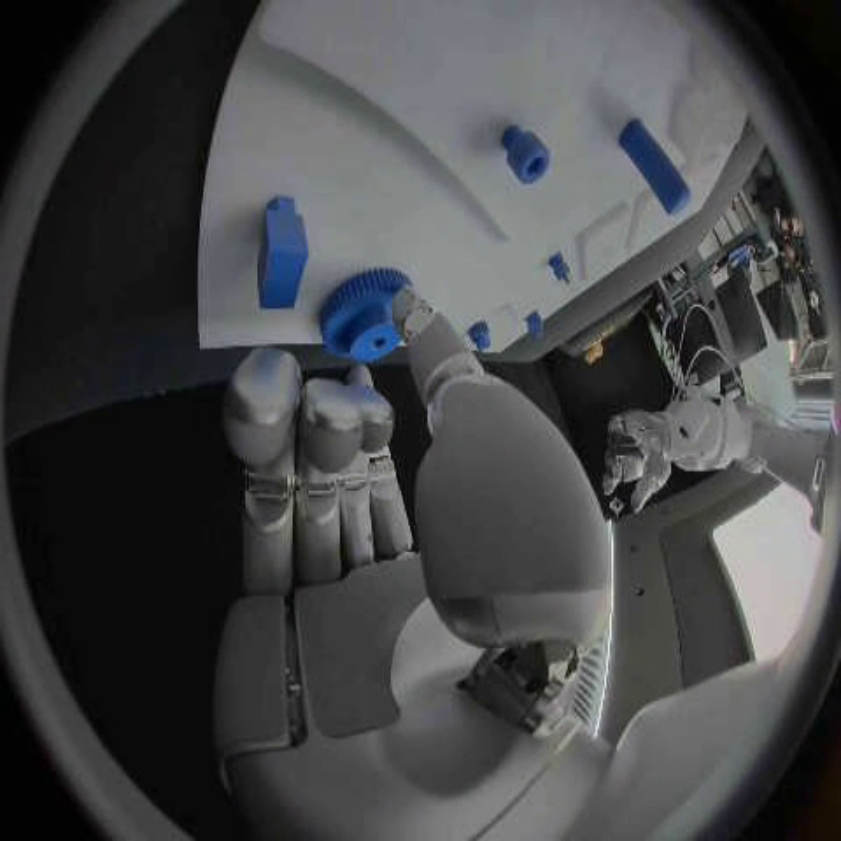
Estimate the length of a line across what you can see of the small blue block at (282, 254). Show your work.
True size ≈ 3.1 cm
Opposite edges: (282, 197), (282, 309)
Apparent size = 309 - 197 = 112 px
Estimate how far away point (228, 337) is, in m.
0.098
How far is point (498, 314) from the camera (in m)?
0.230
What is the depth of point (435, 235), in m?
0.106
